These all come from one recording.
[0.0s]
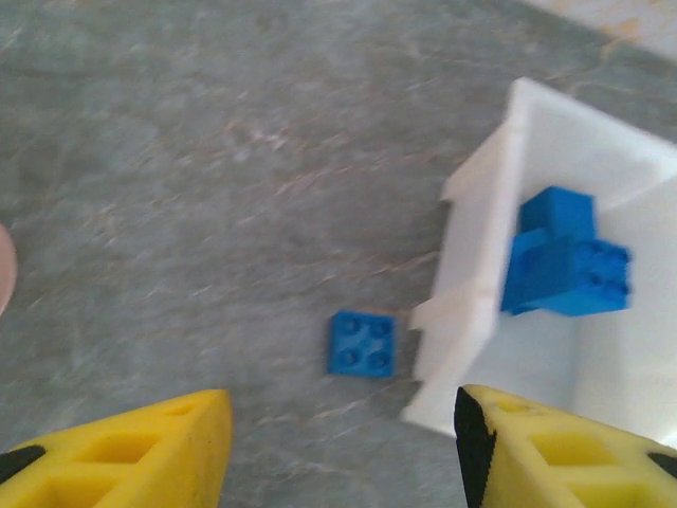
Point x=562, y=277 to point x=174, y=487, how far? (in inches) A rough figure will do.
Estimated: 8 in.

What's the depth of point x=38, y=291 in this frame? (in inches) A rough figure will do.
Depth: 8 in.

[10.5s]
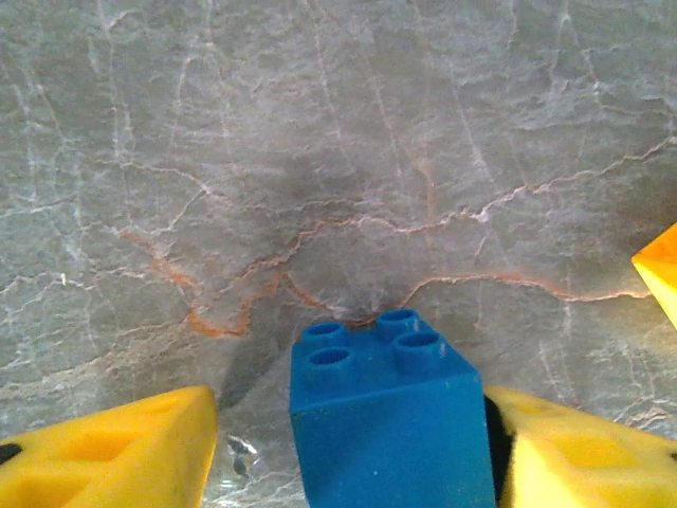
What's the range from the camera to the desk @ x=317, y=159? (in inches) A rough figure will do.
4 in, roughly.

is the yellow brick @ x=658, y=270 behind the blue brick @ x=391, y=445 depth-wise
yes

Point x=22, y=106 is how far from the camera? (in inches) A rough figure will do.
Approximately 3 in.

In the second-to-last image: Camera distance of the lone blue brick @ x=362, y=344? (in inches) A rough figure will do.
Its depth is about 9 in.

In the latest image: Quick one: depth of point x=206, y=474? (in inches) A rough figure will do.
Roughly 4 in.

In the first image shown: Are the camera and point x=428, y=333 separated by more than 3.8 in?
yes

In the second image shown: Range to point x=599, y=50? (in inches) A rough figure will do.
That's 4 in.

